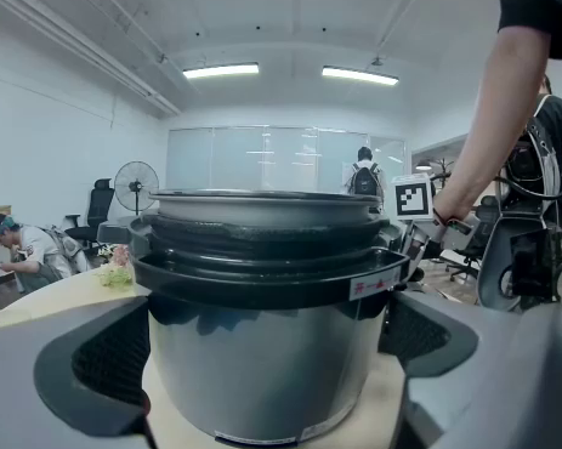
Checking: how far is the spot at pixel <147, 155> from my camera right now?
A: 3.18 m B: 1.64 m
A
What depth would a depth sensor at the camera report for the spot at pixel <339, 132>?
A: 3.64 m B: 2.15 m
A
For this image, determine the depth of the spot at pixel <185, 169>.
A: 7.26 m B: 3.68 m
B
